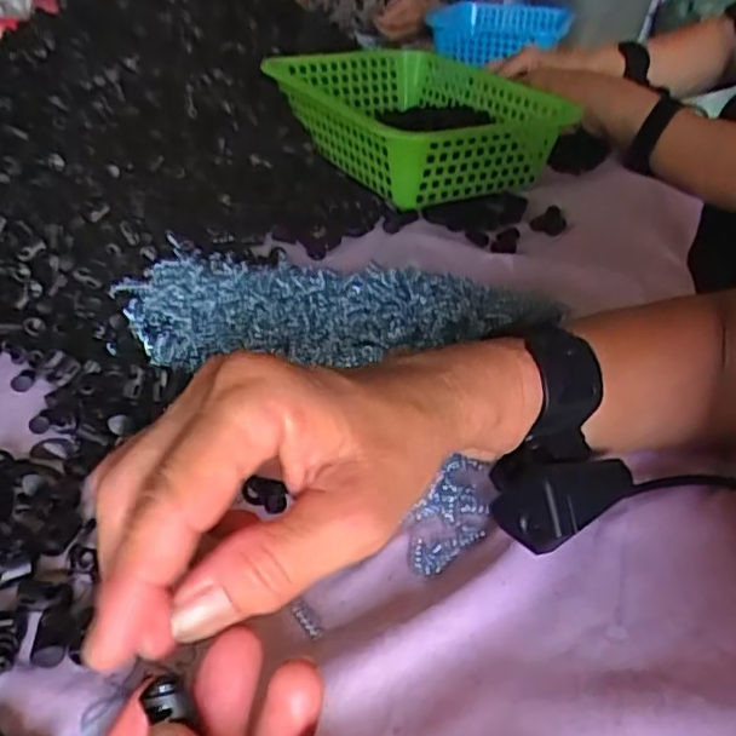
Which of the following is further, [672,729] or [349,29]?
[349,29]

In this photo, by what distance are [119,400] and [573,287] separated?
33.0 cm

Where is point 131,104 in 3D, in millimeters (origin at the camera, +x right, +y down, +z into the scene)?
(-205, -228, 613)

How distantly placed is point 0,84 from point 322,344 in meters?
0.35

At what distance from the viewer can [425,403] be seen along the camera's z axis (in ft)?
0.81

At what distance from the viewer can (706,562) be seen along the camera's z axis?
0.33 meters

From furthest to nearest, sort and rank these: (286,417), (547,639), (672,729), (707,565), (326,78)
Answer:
(326,78) > (707,565) > (547,639) > (672,729) > (286,417)

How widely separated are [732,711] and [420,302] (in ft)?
0.89

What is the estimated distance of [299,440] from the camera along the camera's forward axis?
0.702 ft

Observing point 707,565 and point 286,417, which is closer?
point 286,417

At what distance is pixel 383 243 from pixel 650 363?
0.29 meters

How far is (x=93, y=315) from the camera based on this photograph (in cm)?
45.3

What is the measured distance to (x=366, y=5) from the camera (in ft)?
4.04

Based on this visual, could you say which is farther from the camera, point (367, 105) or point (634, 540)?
point (367, 105)

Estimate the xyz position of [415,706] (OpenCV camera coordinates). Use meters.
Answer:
(0.018, 0.127, 0.266)

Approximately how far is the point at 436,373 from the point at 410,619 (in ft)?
0.34

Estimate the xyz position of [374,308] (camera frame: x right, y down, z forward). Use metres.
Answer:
(0.004, -0.038, 0.444)

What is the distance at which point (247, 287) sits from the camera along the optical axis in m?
0.43

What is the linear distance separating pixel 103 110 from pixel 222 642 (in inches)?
20.87

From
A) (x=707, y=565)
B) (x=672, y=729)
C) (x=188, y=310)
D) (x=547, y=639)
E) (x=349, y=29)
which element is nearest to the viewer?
(x=672, y=729)

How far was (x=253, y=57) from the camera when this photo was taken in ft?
2.40

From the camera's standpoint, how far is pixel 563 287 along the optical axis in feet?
1.72

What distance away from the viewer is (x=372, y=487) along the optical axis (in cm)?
21.7
